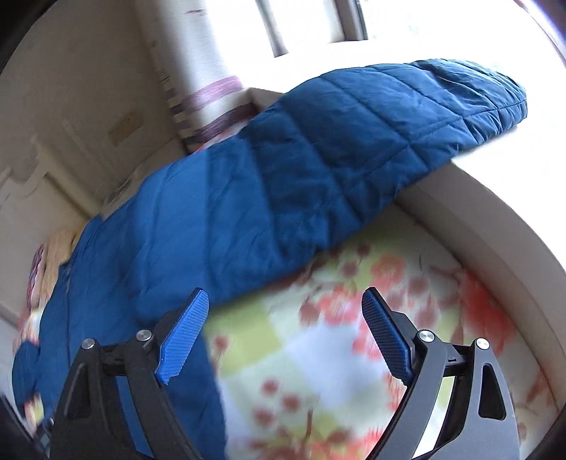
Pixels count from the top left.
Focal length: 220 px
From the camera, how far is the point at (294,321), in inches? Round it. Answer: About 6 in
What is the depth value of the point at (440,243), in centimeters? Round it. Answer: About 14 cm
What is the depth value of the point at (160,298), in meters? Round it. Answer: About 0.13 m
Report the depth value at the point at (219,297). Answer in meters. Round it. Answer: About 0.13 m
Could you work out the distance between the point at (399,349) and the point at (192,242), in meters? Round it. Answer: About 0.14 m
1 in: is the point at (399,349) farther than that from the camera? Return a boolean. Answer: True
